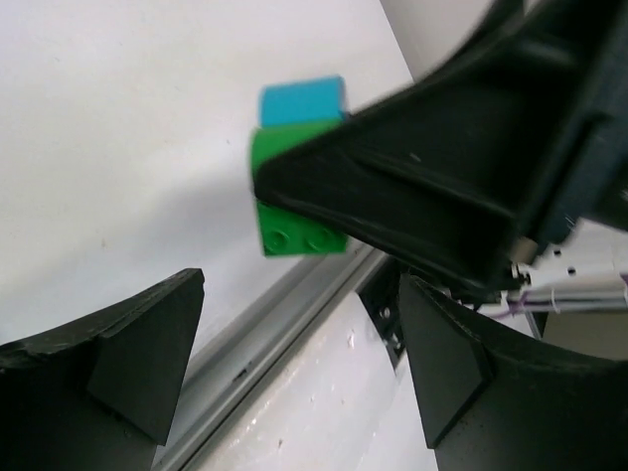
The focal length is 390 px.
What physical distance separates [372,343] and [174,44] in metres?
0.365

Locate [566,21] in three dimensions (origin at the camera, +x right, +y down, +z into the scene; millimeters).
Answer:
(62, -53, 95)

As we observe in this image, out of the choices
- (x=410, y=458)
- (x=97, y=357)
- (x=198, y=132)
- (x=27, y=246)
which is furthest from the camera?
(x=410, y=458)

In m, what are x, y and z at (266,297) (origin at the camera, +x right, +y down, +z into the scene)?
(-0.045, 0.059, 0.369)

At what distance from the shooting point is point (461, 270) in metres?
0.118

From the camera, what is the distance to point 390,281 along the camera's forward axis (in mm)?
481

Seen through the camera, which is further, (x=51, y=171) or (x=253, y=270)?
(x=253, y=270)

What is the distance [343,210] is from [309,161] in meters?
0.019

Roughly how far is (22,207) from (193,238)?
118 mm

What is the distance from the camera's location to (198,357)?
0.312 meters

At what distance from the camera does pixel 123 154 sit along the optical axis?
295mm

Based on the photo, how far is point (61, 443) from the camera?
0.230ft

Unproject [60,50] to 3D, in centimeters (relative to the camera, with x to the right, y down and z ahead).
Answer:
(-18.1, -13.2, 27.6)

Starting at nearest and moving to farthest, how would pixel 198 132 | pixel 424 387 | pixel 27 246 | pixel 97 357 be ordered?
pixel 97 357 < pixel 424 387 < pixel 27 246 < pixel 198 132

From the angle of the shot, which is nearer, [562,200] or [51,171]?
[562,200]

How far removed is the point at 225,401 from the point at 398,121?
0.963 ft

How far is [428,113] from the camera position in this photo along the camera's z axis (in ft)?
0.363

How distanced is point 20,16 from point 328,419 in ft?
1.358

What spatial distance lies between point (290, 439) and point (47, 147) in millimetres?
306

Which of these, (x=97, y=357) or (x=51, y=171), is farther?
(x=51, y=171)

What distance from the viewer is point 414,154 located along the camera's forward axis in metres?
0.115

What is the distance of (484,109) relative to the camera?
10.7 cm

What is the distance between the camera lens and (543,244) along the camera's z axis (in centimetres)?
12.1
